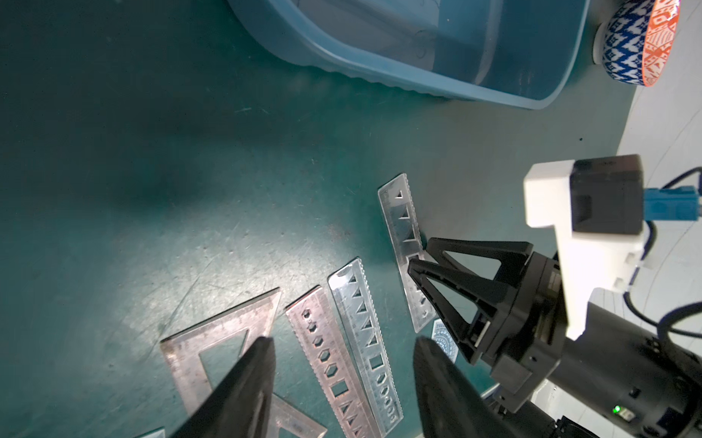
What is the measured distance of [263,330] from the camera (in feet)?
0.567

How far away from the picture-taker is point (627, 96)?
458mm

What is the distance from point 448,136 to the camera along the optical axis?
0.750ft

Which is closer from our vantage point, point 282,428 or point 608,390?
point 608,390

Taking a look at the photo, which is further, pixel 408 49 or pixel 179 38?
pixel 408 49

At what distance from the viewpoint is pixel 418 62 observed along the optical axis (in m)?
0.187

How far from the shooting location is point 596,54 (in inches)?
13.36

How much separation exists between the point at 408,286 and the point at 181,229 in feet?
0.629

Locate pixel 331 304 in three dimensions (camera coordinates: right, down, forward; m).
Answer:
(-0.015, 0.062, 0.201)

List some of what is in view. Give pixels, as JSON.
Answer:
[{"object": "clear stencil strip", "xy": [403, 232]}]

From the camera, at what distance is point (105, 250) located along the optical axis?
118mm

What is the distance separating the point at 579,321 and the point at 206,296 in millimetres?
205

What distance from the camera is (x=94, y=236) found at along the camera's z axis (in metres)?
0.115

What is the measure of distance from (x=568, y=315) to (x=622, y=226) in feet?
0.183

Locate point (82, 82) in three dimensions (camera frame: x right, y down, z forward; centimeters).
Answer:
(-11.0, -5.3, 10.0)

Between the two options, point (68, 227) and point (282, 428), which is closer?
point (68, 227)

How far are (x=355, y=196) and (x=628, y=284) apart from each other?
0.497ft

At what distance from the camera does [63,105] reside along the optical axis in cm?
9.9
